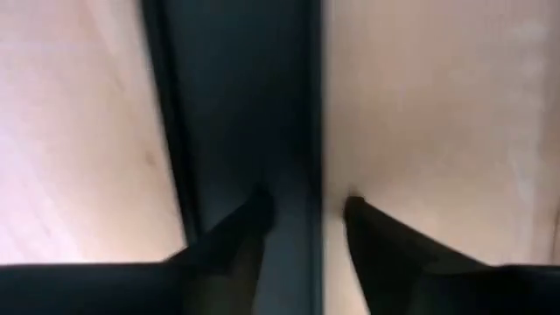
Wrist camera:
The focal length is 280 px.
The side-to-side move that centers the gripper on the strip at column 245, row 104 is 0.02 meters left.
